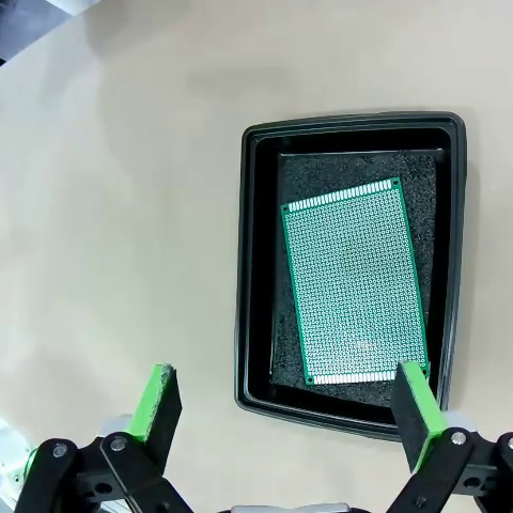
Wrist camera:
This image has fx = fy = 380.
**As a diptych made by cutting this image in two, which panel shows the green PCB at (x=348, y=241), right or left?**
right

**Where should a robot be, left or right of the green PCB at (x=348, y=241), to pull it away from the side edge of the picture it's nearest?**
left

